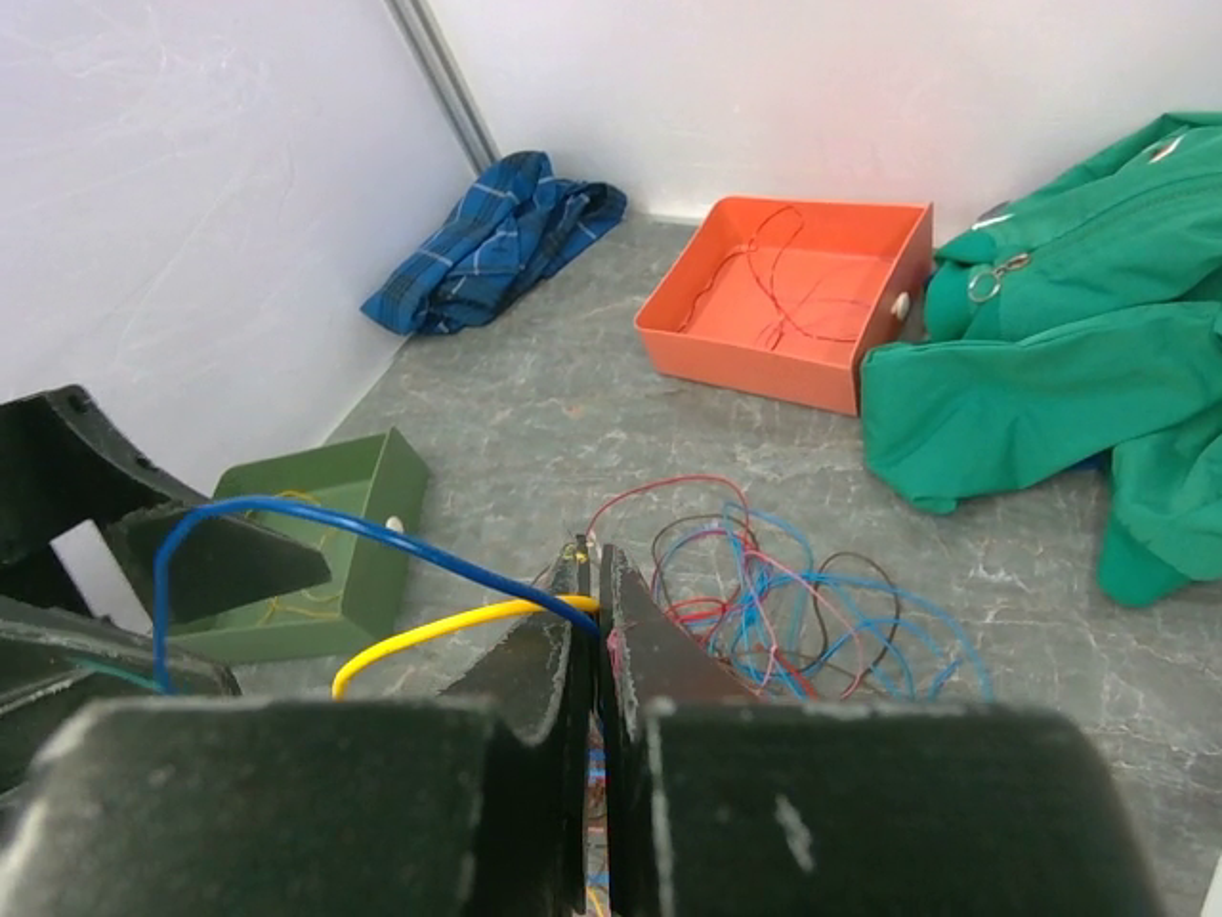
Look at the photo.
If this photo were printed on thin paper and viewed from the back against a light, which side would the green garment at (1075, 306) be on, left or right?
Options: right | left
left
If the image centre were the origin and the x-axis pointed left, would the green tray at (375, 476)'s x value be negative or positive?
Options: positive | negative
positive
